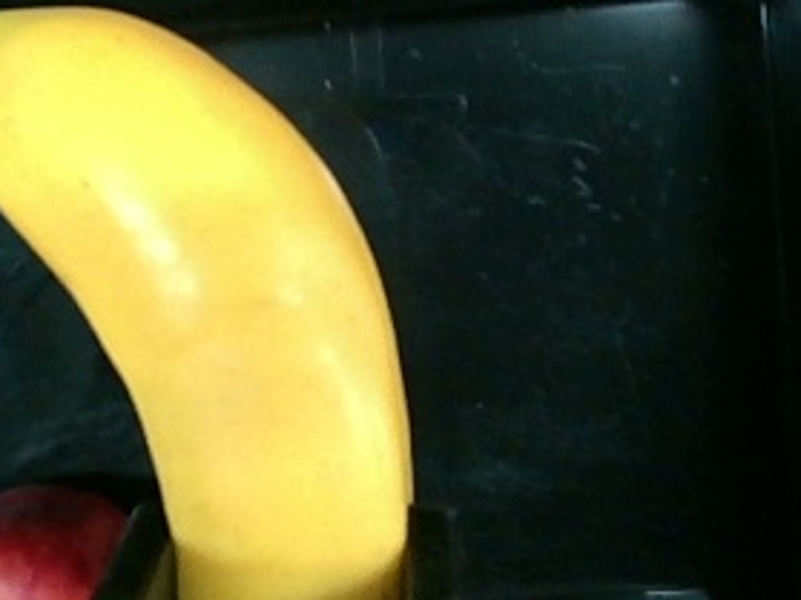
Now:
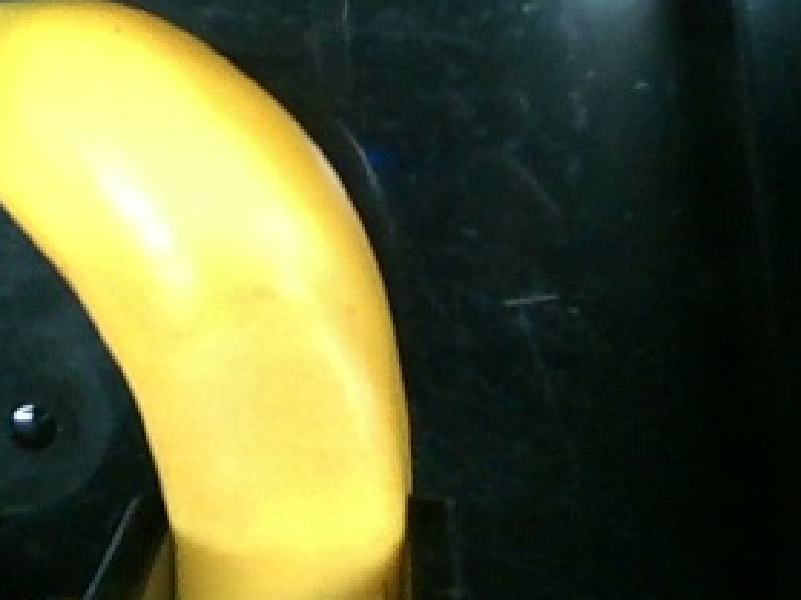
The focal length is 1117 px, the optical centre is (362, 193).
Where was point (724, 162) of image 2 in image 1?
[759, 233]
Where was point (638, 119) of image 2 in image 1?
[702, 202]
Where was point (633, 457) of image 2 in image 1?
[688, 429]
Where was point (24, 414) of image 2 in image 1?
hidden
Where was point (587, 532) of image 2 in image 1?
[654, 478]
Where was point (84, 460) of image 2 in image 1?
hidden
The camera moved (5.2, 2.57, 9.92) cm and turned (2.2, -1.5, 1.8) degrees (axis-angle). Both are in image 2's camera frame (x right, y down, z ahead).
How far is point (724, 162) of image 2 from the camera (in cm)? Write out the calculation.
Match in image 1: (759, 233)
Lens distortion: small
Corrected for the turn = (759, 233) rotated by (-2.2, 1.5, -1.8) degrees = (795, 264)
Shift in y = 264 - 162 = 102 px
Pixels from centre = 264 - 193 = 71 px
Depth = (focal length * move down - pixels from centre * move ahead) / shift = (1117 * 2.57 - 71 * 9.92) / 102 = (2870.69 - 704.32) / 102 = 2166.37 / 102 = 21.2 cm
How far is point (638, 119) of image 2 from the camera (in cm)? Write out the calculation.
Match in image 1: (702, 202)
Lens distortion: small
Corrected for the turn = (702, 202) rotated by (-2.2, 1.5, -1.8) degrees = (735, 234)
Shift in y = 234 - 119 = 115 px
Pixels from centre = 234 - 193 = 41 px
Depth = (focal length * move down - pixels from centre * move ahead) / shift = (1117 * 2.57 - 41 * 9.92) / 115 = (2870.69 - 406.72) / 115 = 2463.97 / 115 = 21.4 cm
